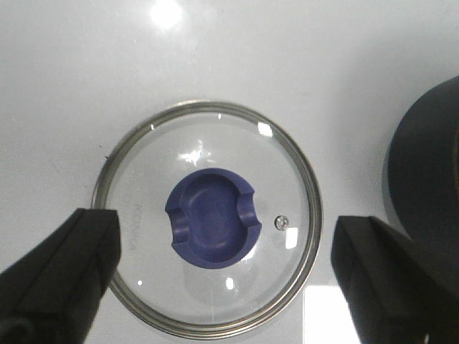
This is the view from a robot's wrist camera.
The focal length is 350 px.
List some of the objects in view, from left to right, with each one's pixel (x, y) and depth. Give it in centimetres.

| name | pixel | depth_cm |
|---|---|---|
| glass pot lid | [219, 211] | 21.9 |
| black pot | [423, 173] | 23.8 |

